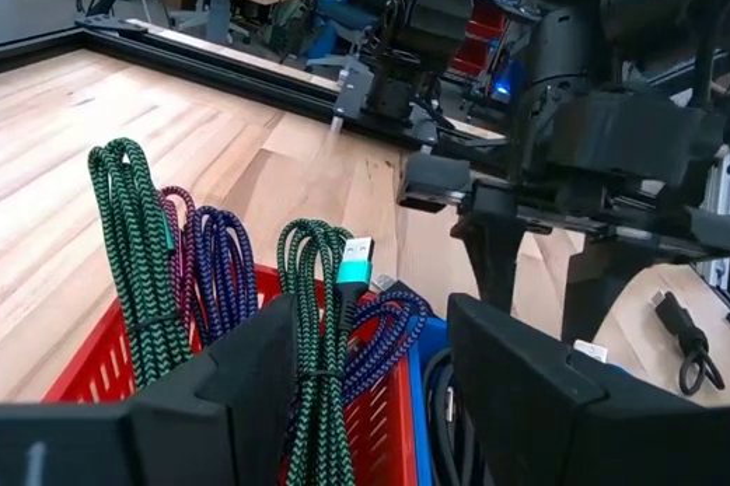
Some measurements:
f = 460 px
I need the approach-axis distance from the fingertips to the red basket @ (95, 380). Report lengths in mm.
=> Roughly 30 millimeters.
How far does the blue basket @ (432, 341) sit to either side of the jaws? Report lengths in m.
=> 0.033 meters right, approximately.
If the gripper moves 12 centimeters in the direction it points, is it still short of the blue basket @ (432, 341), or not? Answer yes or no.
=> no
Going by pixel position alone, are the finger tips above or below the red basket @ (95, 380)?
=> The finger tips appear above the red basket @ (95, 380) in the image.
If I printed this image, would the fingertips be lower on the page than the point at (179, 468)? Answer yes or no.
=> No.
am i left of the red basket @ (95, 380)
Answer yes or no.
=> no
